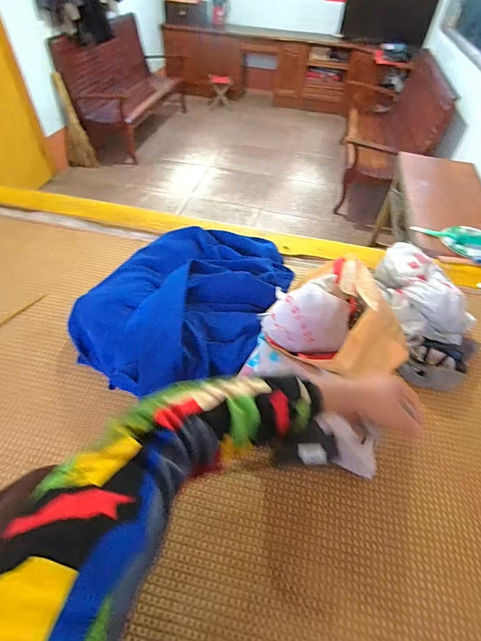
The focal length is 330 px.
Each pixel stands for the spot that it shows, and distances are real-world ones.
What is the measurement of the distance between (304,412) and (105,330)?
2.191ft

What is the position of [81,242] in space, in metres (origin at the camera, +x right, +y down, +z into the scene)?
(-0.642, -0.314, 1.349)

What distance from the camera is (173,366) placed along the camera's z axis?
2.461ft

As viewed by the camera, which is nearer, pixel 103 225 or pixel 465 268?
pixel 465 268

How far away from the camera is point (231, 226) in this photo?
4.735ft

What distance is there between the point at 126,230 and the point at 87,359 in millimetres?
656

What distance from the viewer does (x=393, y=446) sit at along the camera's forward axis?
808 millimetres

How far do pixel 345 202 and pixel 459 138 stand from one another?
787 millimetres

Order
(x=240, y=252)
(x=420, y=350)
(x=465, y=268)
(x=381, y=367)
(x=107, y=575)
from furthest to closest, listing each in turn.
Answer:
(x=465, y=268) → (x=240, y=252) → (x=420, y=350) → (x=381, y=367) → (x=107, y=575)

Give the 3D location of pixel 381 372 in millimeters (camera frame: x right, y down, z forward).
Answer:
(349, 128, 827)

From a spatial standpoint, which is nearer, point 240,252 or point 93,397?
point 93,397

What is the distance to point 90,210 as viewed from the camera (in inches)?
54.33

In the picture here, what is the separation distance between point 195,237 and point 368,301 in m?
0.58

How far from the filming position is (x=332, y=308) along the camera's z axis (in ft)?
2.38

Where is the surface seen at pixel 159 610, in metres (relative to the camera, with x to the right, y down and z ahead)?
(-0.148, 0.528, 0.607)

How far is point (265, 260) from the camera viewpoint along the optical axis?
3.489 ft

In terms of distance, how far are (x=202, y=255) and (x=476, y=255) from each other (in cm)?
106.7

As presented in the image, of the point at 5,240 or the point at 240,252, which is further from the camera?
the point at 5,240

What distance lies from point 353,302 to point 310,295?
18.0cm

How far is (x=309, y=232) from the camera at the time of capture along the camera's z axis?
259.3 cm

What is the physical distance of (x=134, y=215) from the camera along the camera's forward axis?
4.413ft

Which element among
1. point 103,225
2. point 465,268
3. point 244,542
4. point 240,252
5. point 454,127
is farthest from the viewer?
point 454,127

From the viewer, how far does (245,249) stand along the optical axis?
108.2 cm
